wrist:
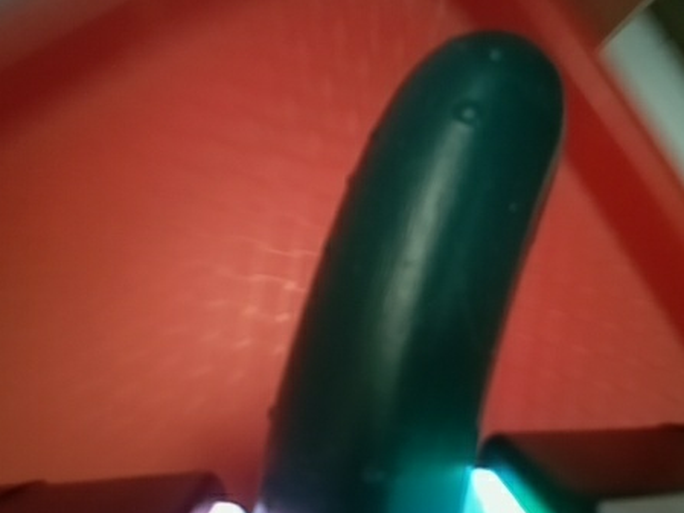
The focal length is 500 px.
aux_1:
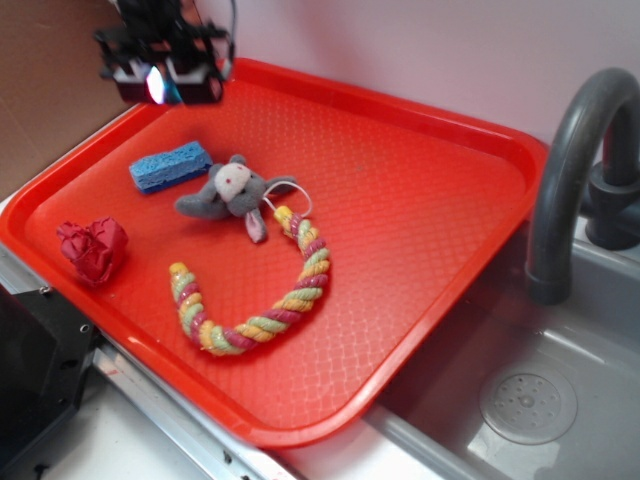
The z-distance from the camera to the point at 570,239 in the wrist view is 13.9 cm.
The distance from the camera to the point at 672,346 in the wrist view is 13.9 cm.
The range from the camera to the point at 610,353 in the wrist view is 13.6 cm.
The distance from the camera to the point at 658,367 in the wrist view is 13.7 cm.
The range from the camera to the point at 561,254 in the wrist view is 13.9 cm.
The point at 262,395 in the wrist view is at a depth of 12.6 cm.
